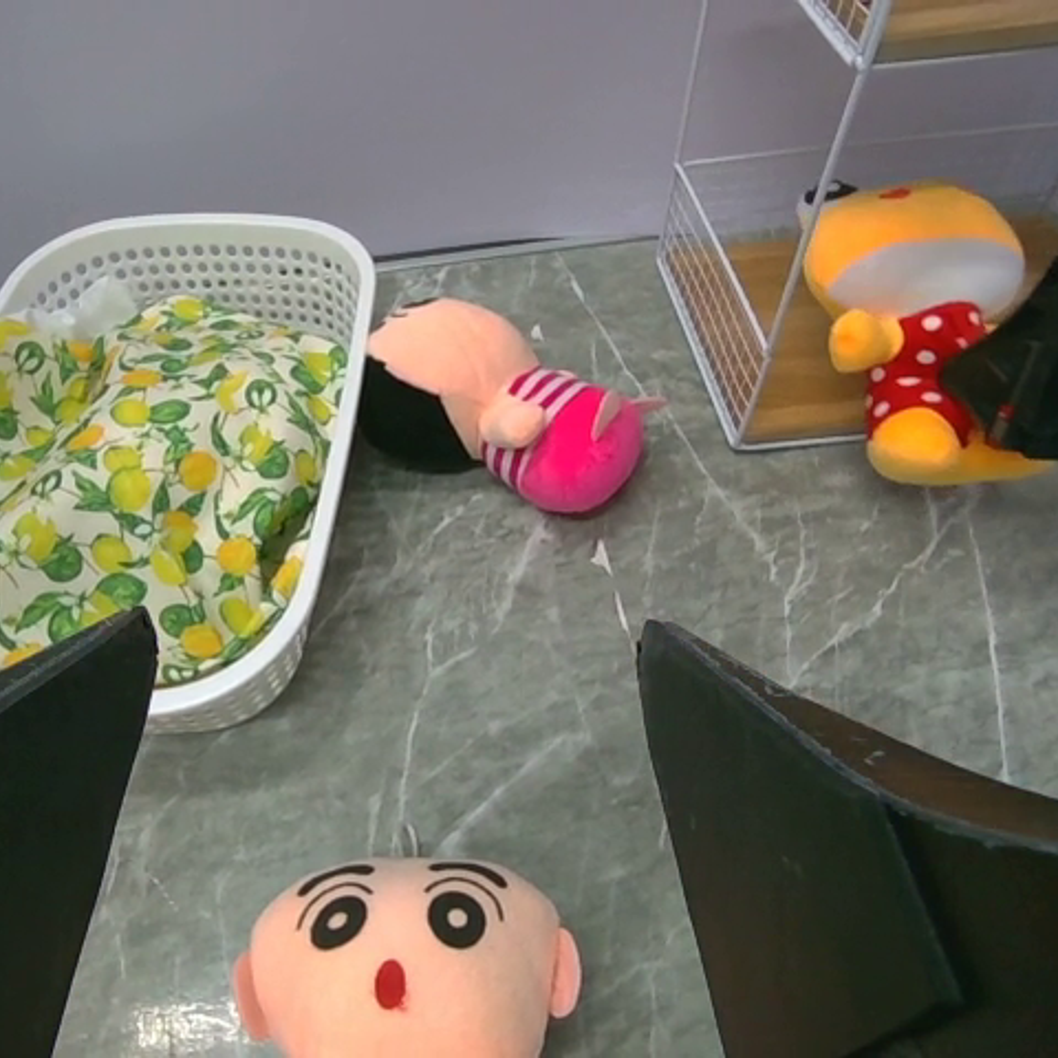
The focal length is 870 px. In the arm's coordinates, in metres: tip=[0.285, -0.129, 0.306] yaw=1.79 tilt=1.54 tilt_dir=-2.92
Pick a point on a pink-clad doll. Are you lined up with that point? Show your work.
Pink-clad doll: at (459, 391)
Spot straight below the gripper: (429, 925)
Offset right in the picture ≈ 0.012 m
Offset up in the picture ≈ 0.281 m
Picture right, in the arm's axes = (cos(yaw), sin(yaw)) = (cos(1.79), sin(1.79)) = (-0.217, 0.976)
Picture up, in the arm's axes = (-sin(yaw), cos(yaw)) = (-0.976, -0.217)
Move = offset right × picture right + offset up × picture up = 0.012 × (-0.217, 0.976) + 0.281 × (-0.976, -0.217) = (-0.277, -0.049) m
Target = tip + move = (0.285, -0.129) + (-0.277, -0.049) = (0.008, -0.178) m
Distance to move = √((-0.277)² + (-0.049)²) = 0.281 m
Lined up (within 0.02 m)? 0.281 ≥ 0.02, so no
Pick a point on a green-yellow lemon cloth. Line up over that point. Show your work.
Green-yellow lemon cloth: at (47, 486)
Spot straight below the gripper: (429, 925)
Offset right in the picture ≈ -0.195 m
Offset up in the picture ≈ 0.204 m
Picture right, in the arm's axes = (cos(yaw), sin(yaw)) = (cos(1.79), sin(1.79)) = (-0.217, 0.976)
Picture up, in the arm's axes = (-sin(yaw), cos(yaw)) = (-0.976, -0.217)
Move = offset right × picture right + offset up × picture up = -0.195 × (-0.217, 0.976) + 0.204 × (-0.976, -0.217) = (-0.157, -0.235) m
Target = tip + move = (0.285, -0.129) + (-0.157, -0.235) = (0.128, -0.364) m
Distance to move = √((-0.157)² + (-0.235)²) = 0.283 m
Already lined up (within 0.02 m)? 0.283 ≥ 0.02, so no
